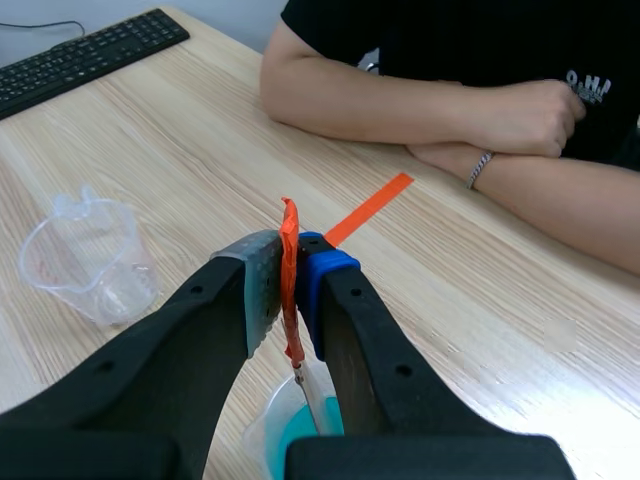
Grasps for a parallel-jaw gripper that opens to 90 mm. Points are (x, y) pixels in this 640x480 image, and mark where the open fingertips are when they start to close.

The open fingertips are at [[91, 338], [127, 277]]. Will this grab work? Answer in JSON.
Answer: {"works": false, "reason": "finger_hits_object"}

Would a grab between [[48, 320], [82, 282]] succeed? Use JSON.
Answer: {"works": true}

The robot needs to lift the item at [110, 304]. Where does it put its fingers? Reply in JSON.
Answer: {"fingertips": [[99, 246], [129, 203]]}

